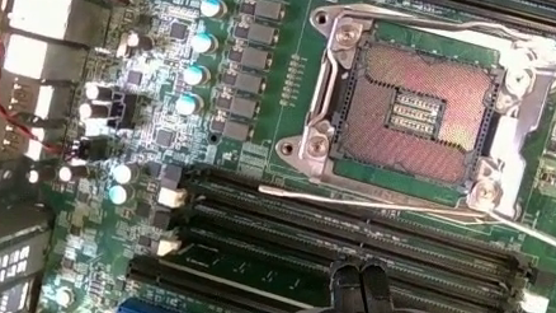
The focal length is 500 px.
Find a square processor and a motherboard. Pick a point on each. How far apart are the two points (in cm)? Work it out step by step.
Square processor: pixel (415, 111), depth ≈ 20.3 cm
Motherboard: pixel (330, 40), depth ≈ 20.1 cm
Difference across the image ≈ 4.5 cm
Depth difference = 20.3 − 20.1 = 0.2 cm
Distance = √(difference across the image² + depth difference²) = √(4.5² + 0.2²) = 4.5 cm
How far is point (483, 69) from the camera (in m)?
0.198
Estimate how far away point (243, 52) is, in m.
0.210
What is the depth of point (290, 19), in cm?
20.8
